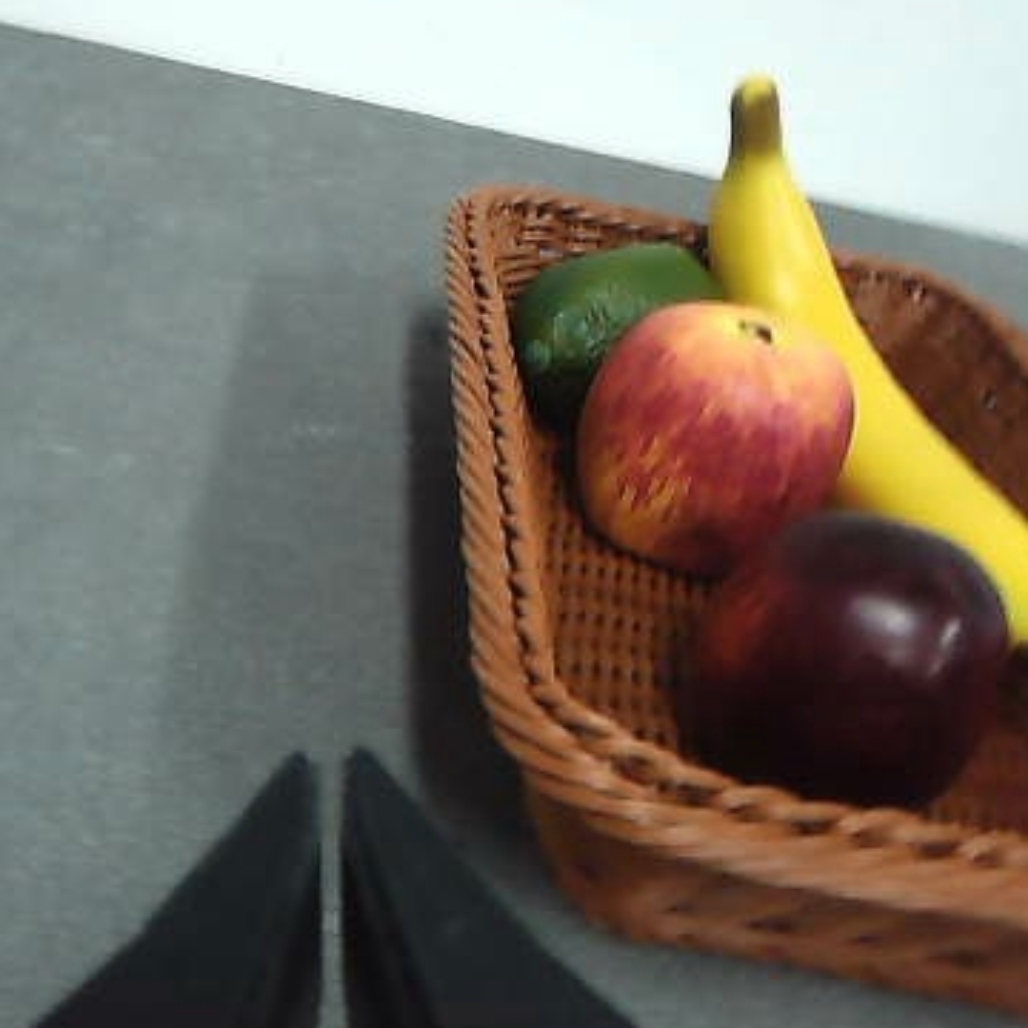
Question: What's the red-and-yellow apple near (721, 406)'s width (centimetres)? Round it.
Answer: Roughly 7 cm.

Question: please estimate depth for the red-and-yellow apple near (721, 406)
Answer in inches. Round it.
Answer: Its depth is about 13 in.

